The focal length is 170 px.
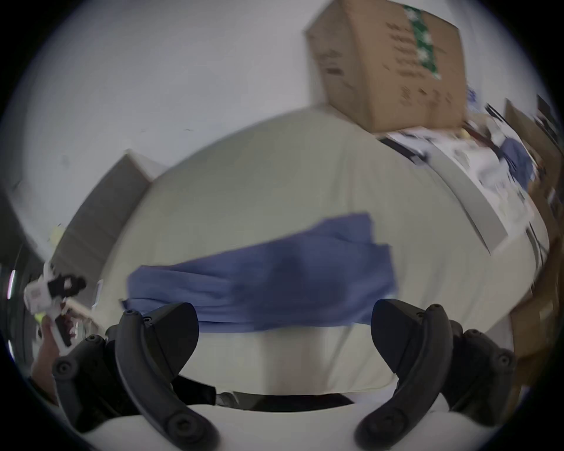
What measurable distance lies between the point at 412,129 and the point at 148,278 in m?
0.958

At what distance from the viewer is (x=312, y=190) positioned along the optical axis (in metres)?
0.369

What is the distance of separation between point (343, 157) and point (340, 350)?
0.432m

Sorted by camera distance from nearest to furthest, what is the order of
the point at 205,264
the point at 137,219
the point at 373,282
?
the point at 373,282
the point at 205,264
the point at 137,219

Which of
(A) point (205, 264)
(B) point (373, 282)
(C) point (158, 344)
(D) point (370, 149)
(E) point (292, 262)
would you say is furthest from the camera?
(D) point (370, 149)

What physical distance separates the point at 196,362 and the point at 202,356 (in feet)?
0.072

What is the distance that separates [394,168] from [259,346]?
45.8 cm

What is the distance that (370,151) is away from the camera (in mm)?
397

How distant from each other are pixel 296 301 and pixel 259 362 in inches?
4.52

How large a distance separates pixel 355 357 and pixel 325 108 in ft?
3.316

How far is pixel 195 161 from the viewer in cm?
86.1

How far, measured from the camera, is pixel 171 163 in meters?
1.089

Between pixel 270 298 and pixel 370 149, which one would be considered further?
pixel 370 149

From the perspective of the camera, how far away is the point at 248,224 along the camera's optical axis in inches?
14.54

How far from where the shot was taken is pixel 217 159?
70.8cm

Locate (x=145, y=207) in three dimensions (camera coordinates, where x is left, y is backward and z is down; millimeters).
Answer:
(810, -773, -109)

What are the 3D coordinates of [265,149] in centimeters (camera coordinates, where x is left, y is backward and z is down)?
(5.9, -58.3, -28.4)

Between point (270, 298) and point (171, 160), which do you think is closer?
point (270, 298)

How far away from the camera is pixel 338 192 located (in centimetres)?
34.1

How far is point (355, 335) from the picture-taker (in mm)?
181

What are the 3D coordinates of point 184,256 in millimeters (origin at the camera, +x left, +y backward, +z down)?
(252, -380, 78)

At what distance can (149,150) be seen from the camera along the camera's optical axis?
3.150ft

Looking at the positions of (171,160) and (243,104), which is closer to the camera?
(243,104)
